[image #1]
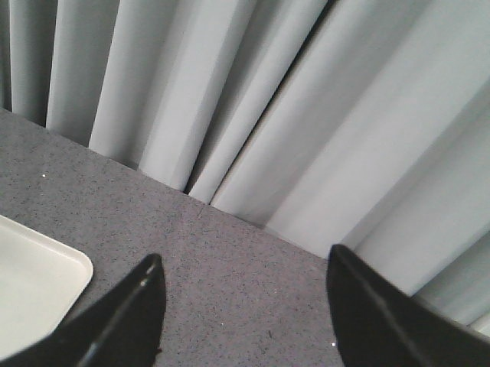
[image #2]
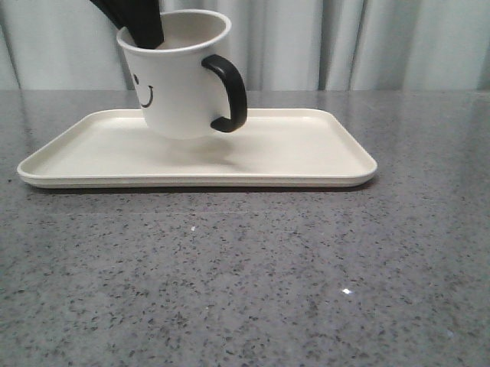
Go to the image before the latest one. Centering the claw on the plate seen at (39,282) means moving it 25.2 cm left and 21.3 cm down.
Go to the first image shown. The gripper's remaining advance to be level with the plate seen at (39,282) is 28.6 cm.
